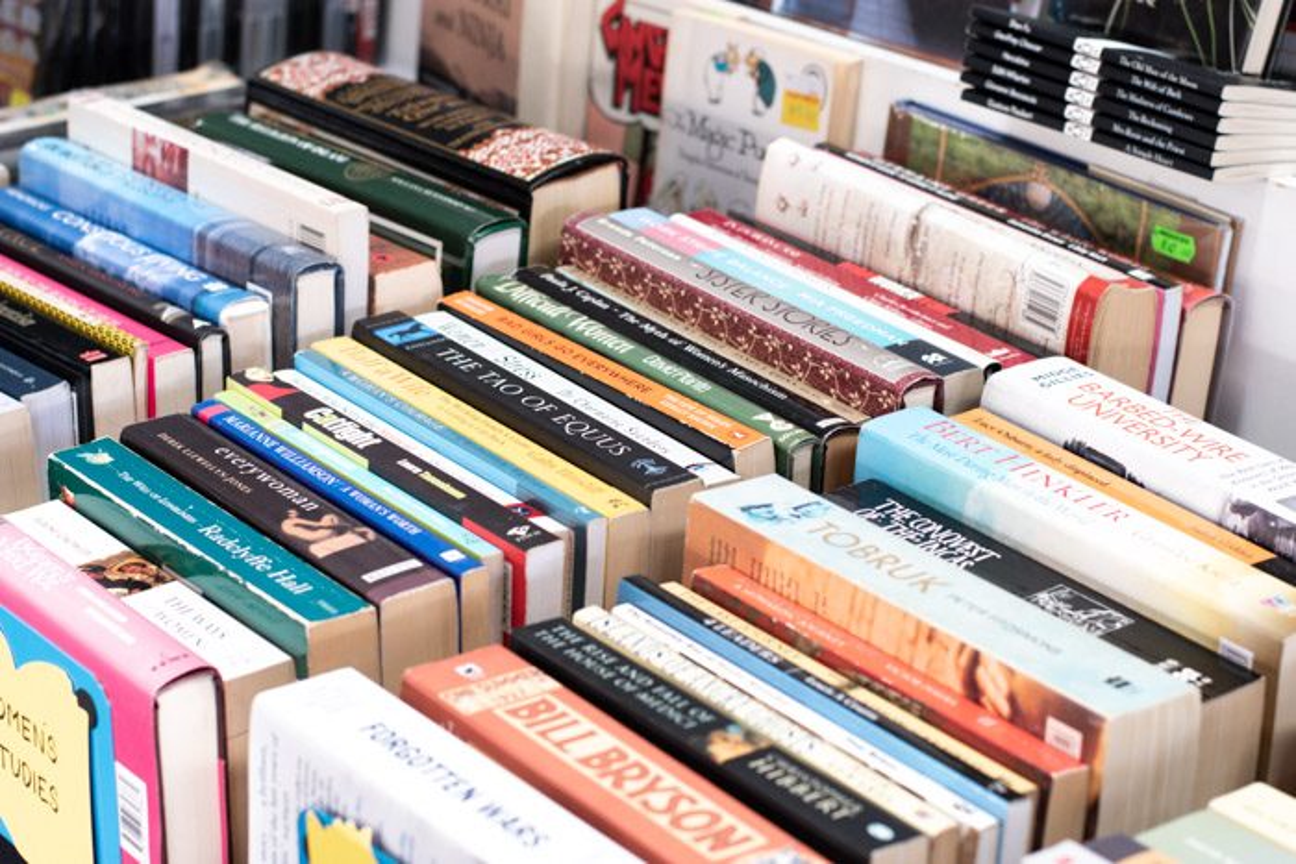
real distance the yellow book located at (523, 459) to the white book located at (234, 187): 0.28 metres
range to the hardcover book located at (971, 622): 1.12 metres
depth of the white book located at (234, 187): 1.45 metres
